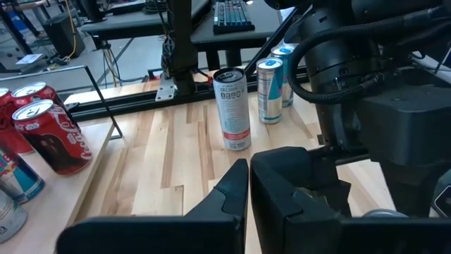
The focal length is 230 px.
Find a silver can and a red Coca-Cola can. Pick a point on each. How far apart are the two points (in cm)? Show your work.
Silver can: at (280, 51), depth ≈ 49.9 cm
Red Coca-Cola can: at (44, 124), depth ≈ 33.9 cm
Difference across the image ≈ 42.4 cm
Depth difference = 49.9 - 33.9 = 16.0 cm
Distance = sqrt(difference across the image^2 + depth difference^2) = sqrt(42.4^2 + 16.0^2) = 45.3 cm
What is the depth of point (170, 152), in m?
0.482
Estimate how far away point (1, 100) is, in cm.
40.0
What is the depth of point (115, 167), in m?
0.465
